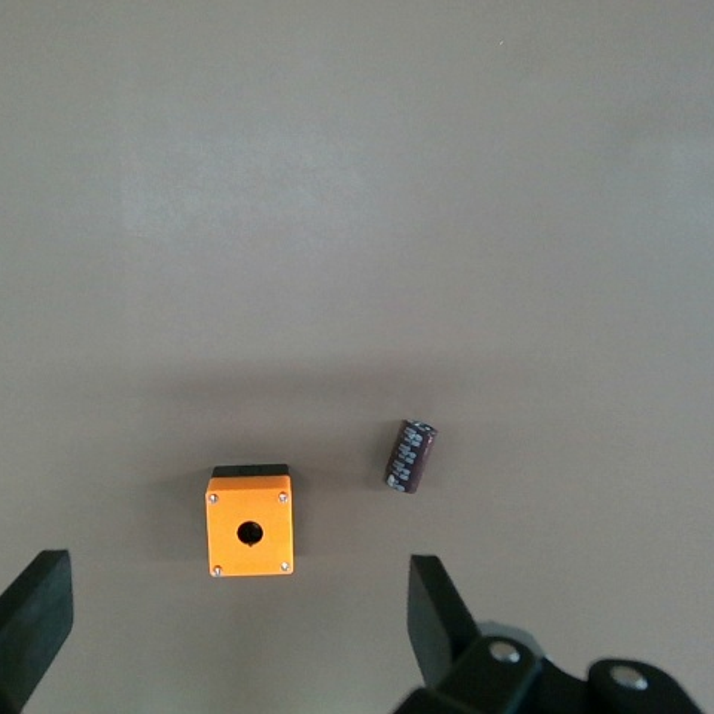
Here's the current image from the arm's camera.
Input: Tell me the along-axis distance from the gripper's tips to the orange box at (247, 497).
Output: 31.3cm
Input: So if I just push forward from here, do I pass within 4cm of the orange box?
Output: No
